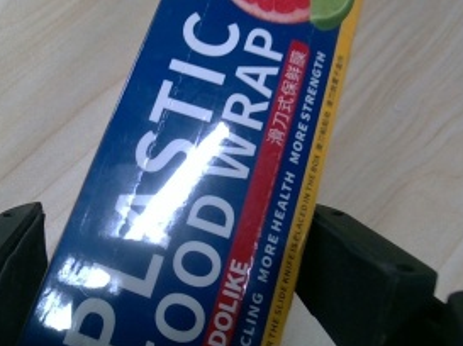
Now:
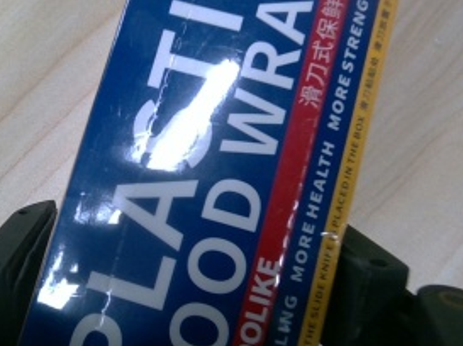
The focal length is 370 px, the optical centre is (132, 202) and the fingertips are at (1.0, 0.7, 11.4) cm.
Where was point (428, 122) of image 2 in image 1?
[394, 174]
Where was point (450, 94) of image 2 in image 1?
[411, 151]
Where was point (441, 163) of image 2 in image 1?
[408, 209]
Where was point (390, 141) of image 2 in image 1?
[363, 188]
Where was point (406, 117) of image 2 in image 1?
[375, 169]
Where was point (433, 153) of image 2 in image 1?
[400, 200]
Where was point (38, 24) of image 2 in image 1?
[62, 80]
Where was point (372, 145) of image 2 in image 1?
[347, 189]
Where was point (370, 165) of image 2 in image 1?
[347, 207]
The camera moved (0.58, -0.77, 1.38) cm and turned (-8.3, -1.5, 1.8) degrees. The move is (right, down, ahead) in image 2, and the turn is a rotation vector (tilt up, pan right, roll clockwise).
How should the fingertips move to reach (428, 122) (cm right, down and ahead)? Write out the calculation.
Same point in image 1: (394, 174)
Lens distortion: small
With the camera's turn undone = (394, 174) rotated by (8.3, 1.5, -1.8) degrees = (413, 109)
Parallax in x = 413 - 428 = -15 px
Pixels from centre = 413 - 132 = 281 px
Depth = (focal length * move right - pixels from centre * move ahead) / parallax = (370 * 0.58 - 281 * 1.38) / (-15) = (214.6 - 387.78) / (-15) = -173.18 / (-15) = 11.5 cm
Right of the camera = (x - centre x) * depth / focal length = (428 - 132) * 11.5 / 370 = 9.2 cm
Down from the camera = (y - centre y) * depth / focal length = (122 - 202) * 11.5 / 370 = -2.5 cm
Offset = (right, down, depth) - fingertips = (9.2, -2.5, 11.5) - (1.0, 0.7, 11.4) = (8.2, -3.2, 0.1) cm
If I closed now, would that point be between the fingertips? no
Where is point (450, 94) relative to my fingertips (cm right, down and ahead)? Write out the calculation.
Same point in image 1: (411, 151)
Lens distortion: small
With the camera's turn undone = (411, 151) rotated by (8.3, 1.5, -1.8) degrees = (434, 84)
Parallax in x = 434 - 450 = -16 px
Pixels from centre = 434 - 132 = 302 px
Depth = (focal length * move right - pixels from centre * move ahead) / parallax = (370 * 0.58 - 302 * 1.38) / (-16) = (214.6 - 416.76) / (-16) = -202.16 / (-16) = 12.6 cm
Right of the camera: about 11.0 cm
Down from the camera: about -3.7 cm
Offset = (right, down, depth) - fingertips = (11.0, -3.7, 12.6) - (1.0, 0.7, 11.4) = (10.0, -4.4, 1.2) cm
If I closed now, would that point be between the fingertips? no
